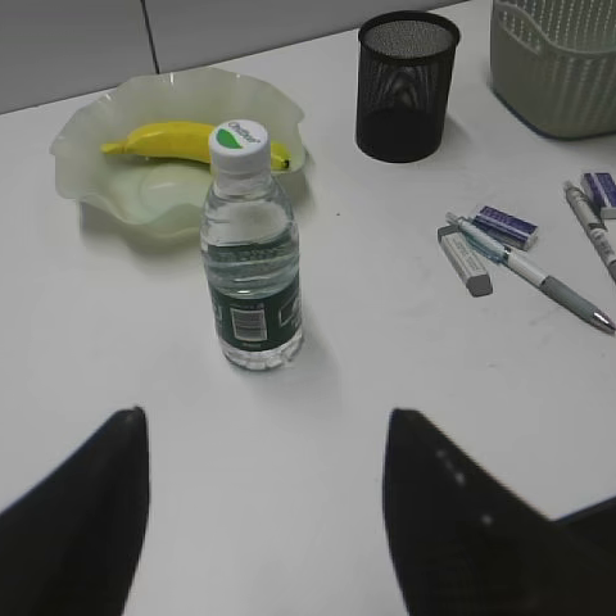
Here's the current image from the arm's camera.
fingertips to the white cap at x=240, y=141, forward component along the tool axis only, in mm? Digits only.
217

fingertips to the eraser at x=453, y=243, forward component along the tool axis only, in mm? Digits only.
363

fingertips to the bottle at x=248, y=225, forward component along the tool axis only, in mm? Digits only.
222

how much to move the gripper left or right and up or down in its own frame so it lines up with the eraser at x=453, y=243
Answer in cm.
14.9 right, 6.9 down

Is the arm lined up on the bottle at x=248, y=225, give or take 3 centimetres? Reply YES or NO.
YES.

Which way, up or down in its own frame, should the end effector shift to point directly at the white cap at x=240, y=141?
up

